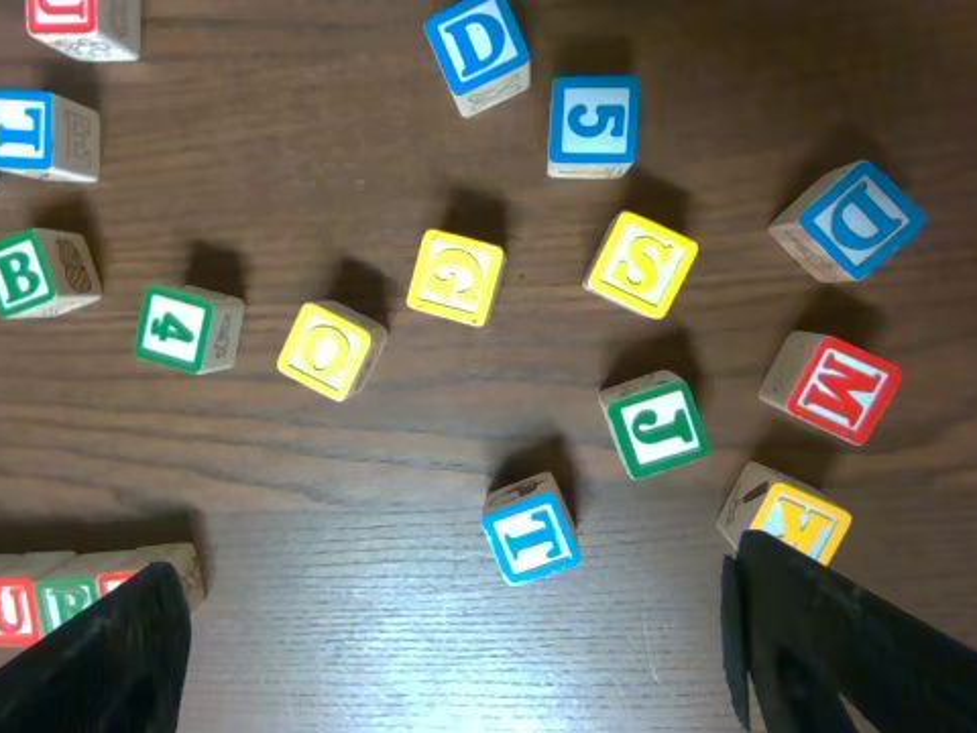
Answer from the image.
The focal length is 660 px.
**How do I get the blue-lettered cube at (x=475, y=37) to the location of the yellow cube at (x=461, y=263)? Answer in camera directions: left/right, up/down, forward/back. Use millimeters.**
5 left, 79 down and 8 forward

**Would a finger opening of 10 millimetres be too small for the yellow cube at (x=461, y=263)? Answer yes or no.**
Yes

